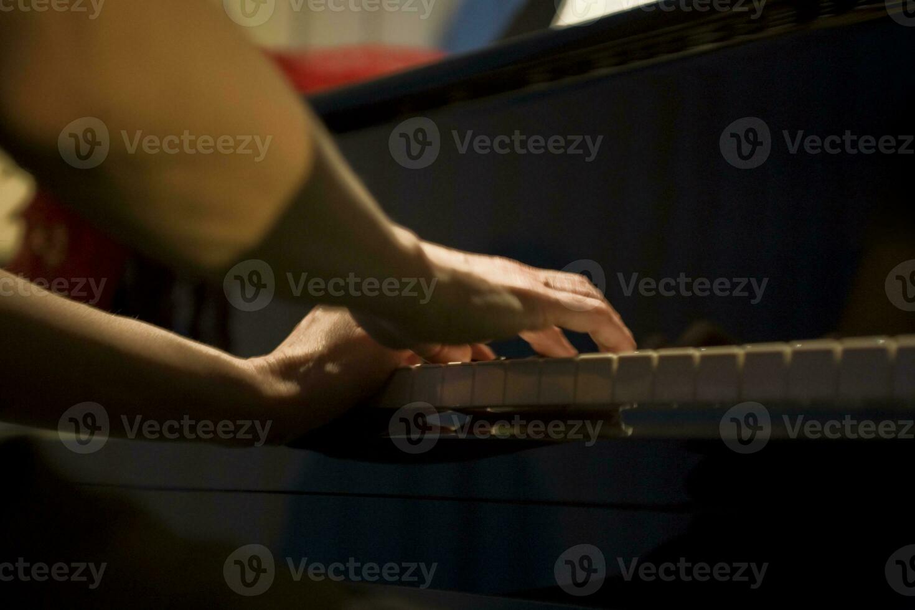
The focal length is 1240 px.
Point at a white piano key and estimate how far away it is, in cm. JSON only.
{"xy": [813, 370], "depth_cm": 54.1}
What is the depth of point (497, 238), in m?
0.722
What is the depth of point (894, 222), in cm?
59.4
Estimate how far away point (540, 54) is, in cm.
71.2
